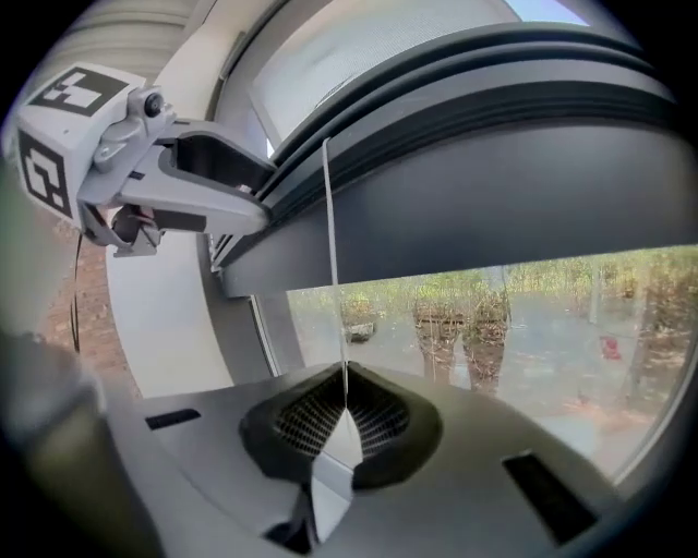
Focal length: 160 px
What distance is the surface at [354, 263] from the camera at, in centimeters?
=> 10.4 cm
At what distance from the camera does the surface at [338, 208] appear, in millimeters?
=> 101 mm
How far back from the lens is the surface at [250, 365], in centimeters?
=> 41.5 cm
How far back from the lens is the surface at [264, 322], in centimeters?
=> 45.4 cm
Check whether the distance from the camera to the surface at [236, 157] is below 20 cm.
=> yep
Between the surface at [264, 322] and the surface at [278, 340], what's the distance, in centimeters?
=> 7.0 cm
